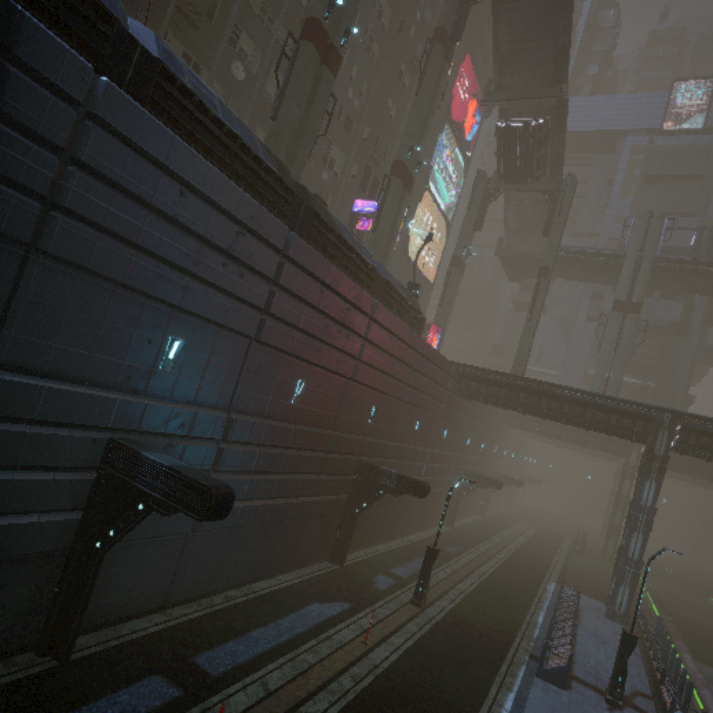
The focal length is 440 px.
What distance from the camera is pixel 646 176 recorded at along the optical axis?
166ft

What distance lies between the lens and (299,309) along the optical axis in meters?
15.1

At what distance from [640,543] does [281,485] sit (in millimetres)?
20493

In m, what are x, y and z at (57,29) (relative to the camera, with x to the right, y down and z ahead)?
(-5.46, -5.98, 8.92)

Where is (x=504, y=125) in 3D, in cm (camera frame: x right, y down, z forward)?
(1121, -1720, 3344)

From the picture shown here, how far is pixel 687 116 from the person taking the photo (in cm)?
5282

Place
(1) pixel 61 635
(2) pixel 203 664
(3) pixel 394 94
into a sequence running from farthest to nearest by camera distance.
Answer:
(3) pixel 394 94, (2) pixel 203 664, (1) pixel 61 635

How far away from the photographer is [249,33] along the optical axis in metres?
25.0

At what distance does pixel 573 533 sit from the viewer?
5233 cm

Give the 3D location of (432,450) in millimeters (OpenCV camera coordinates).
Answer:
(5282, 6486, 29400)

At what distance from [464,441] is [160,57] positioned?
31782mm

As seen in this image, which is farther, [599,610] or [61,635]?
[599,610]

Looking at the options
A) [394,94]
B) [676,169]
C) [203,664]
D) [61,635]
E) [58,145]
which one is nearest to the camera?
[58,145]

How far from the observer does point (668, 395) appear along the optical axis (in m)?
44.0

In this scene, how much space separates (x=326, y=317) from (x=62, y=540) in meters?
10.3

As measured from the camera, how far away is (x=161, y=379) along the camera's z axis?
11553 millimetres

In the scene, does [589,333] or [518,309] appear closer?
[589,333]

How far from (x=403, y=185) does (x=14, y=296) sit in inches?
910

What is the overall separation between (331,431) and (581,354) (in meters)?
40.8

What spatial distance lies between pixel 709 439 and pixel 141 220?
27693 millimetres

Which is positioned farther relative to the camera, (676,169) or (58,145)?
(676,169)

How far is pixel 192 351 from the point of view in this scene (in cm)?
1215

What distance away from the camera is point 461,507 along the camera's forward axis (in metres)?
39.7
